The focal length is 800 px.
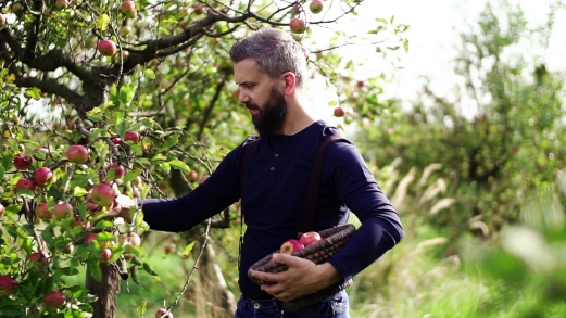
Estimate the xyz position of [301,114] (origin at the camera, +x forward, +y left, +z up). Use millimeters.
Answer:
(2384, -55, 133)

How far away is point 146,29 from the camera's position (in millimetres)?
4435

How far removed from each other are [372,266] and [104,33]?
346cm

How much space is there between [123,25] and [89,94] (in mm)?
452

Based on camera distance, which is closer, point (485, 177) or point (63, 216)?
point (63, 216)

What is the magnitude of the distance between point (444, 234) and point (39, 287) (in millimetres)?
7991

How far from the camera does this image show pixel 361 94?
4867mm

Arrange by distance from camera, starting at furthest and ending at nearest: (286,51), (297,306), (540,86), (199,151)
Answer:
(540,86)
(199,151)
(286,51)
(297,306)

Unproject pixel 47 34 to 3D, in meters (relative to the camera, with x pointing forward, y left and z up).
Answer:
(3.34, 0.99, 0.52)

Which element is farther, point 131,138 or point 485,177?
point 485,177

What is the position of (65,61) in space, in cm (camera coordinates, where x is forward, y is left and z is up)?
(326, 89, 40)

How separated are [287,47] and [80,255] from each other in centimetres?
89

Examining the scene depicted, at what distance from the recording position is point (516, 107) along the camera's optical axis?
905cm

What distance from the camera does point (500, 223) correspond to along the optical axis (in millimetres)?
8537

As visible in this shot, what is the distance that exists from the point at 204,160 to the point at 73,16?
1.02 metres

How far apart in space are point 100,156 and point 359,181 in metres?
0.69

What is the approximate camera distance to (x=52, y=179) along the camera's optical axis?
2.20 metres

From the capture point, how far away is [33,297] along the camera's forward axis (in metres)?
2.15

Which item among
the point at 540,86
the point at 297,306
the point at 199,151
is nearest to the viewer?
the point at 297,306

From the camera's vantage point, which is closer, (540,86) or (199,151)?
(199,151)

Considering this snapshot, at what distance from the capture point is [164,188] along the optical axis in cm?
470

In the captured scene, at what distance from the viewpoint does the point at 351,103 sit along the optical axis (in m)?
4.82

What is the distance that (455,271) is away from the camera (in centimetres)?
630
